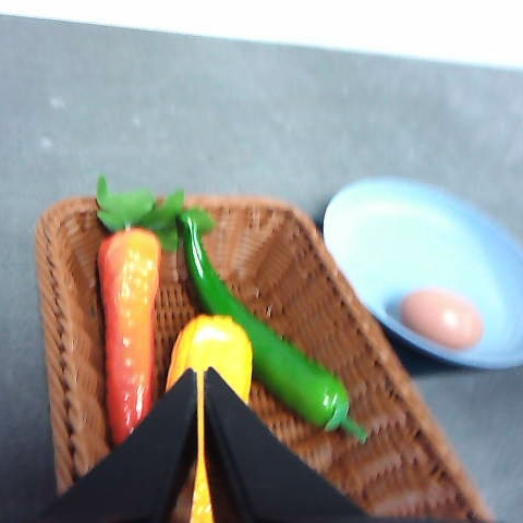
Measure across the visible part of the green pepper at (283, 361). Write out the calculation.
True span ≈ 14.9 cm
Endpoints: (184, 246), (340, 427)
Span in pixels = sqrt((340 - 184)^2 + (427 - 246)^2) = 239 px
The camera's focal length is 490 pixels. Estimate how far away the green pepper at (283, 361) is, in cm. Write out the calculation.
Depth = focal length * true span / span in pixels = 490 * 14.9 / 239 = 30.5 cm
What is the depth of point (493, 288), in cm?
45.4
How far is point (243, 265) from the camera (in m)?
0.388
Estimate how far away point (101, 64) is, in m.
0.593
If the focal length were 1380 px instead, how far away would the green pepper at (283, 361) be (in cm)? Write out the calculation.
Depth = focal length * true span / span in pixels = 1380 * 14.9 / 239 = 86.0 cm
